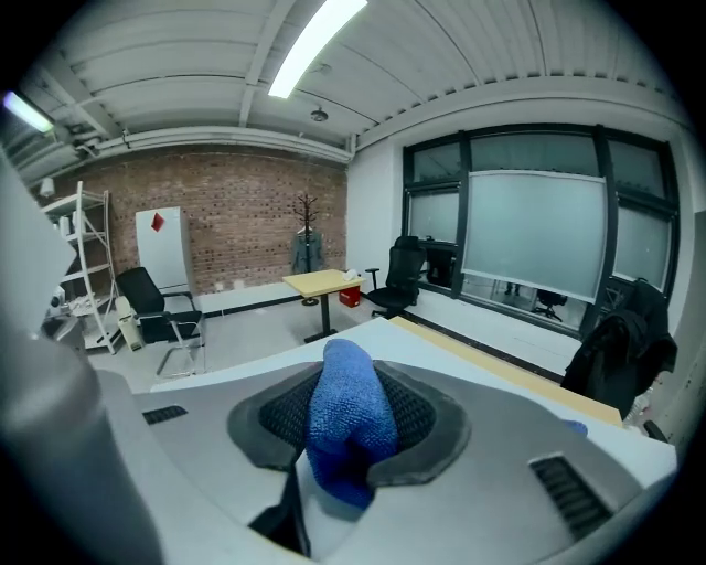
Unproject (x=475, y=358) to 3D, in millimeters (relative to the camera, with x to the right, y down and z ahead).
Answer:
(452, 276, 482)

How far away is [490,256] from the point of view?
5.494 ft

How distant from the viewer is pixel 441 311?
6.808 feet

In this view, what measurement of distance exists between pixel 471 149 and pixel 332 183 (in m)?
2.330

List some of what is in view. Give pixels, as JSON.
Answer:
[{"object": "folded blue cloth", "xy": [349, 425]}]

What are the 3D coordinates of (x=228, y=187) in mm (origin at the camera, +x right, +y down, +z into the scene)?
(-1746, -1360, 1924)

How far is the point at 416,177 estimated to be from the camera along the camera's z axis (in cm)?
232.3

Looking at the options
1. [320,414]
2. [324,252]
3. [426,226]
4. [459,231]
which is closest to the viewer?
[320,414]

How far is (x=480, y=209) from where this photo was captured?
1662 millimetres

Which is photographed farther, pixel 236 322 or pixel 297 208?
pixel 297 208

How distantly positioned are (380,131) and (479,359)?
305.9 cm

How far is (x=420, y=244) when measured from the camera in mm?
2328

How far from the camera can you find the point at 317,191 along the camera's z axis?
2.738 metres

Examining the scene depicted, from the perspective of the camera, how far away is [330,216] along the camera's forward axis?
3.006m

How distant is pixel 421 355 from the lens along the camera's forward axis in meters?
0.423

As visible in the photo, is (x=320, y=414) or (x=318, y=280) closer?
(x=320, y=414)

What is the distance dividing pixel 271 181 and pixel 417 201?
2.297 metres

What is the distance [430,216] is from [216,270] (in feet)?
10.731
